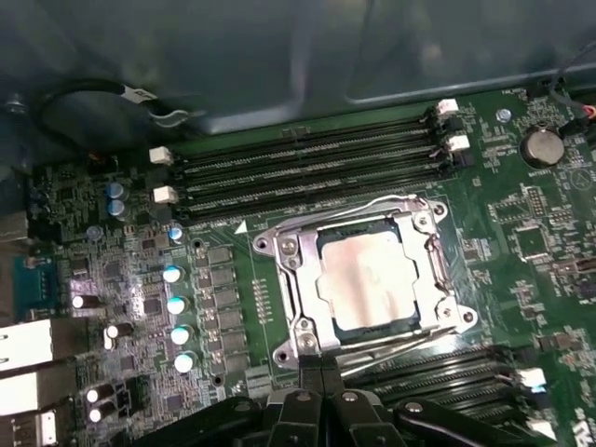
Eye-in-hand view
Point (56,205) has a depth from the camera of nineteen centimetres.
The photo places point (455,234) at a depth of nineteen centimetres.
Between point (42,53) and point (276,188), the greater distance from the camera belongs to point (276,188).
